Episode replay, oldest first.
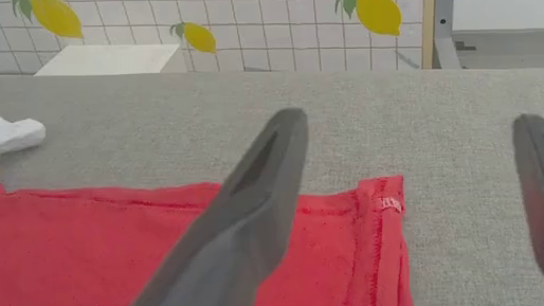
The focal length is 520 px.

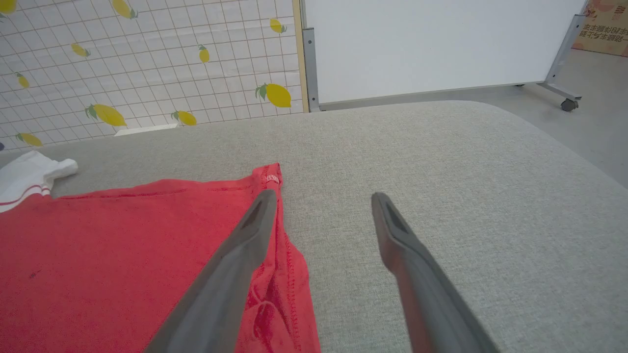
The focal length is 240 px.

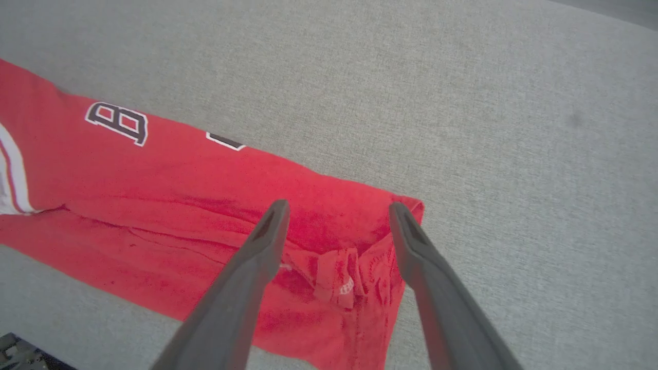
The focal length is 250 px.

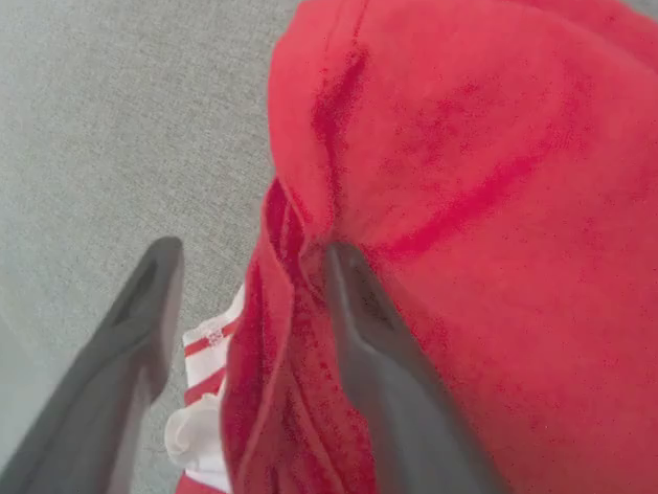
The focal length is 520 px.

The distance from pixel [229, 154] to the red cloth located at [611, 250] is 12 cm.
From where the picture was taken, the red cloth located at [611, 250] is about 11 cm away.
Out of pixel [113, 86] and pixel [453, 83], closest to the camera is pixel [453, 83].
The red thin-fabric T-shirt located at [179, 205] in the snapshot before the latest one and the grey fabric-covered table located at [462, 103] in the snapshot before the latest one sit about 25 cm from each other.
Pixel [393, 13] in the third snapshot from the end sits 89 cm from the camera.
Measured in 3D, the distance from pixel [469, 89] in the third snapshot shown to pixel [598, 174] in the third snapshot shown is 12 cm.
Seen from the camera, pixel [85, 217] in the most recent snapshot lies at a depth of 24 cm.
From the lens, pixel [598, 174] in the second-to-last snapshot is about 20 cm away.
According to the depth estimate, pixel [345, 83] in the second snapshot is 105 cm from the camera.
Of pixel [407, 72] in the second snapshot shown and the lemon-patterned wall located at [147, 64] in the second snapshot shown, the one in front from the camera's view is the lemon-patterned wall located at [147, 64] in the second snapshot shown.
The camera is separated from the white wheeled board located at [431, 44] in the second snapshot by 98 cm.
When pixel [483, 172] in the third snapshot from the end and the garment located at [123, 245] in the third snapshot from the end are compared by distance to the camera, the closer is the garment located at [123, 245] in the third snapshot from the end.
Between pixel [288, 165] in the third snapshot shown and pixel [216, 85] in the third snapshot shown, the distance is 11 cm.
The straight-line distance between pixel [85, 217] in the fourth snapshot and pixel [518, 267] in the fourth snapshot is 20 cm.
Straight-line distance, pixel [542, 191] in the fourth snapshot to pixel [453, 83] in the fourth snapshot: 3 cm.
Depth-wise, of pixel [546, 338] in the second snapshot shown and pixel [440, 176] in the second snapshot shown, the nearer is pixel [546, 338] in the second snapshot shown.
